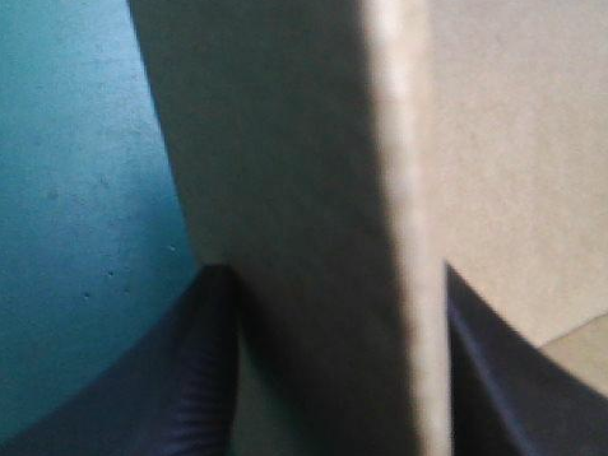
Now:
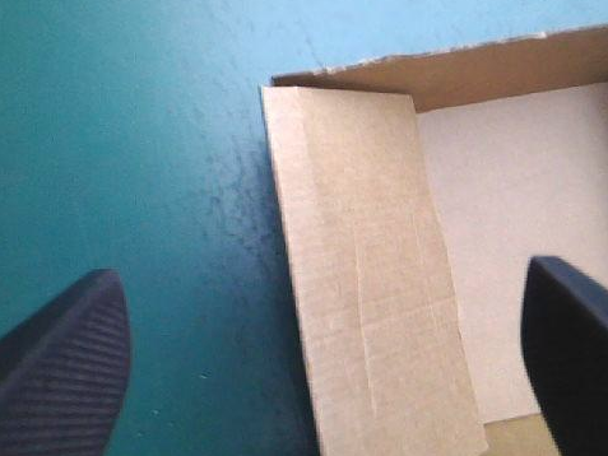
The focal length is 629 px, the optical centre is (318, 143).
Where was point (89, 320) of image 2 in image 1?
on the gripper
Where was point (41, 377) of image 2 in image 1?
on the gripper
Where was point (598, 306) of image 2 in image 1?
on the gripper
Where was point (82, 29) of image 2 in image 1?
out of view
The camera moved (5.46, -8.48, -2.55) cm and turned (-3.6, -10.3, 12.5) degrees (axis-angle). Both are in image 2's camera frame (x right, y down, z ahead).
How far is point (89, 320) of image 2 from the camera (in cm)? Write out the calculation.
In image 1: it moves with the camera, so can't triangulate
Estimated depth ≈ 10.1 cm
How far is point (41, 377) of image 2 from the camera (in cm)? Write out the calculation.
In image 1: it moves with the camera, so can't triangulate
Estimated depth ≈ 8.6 cm
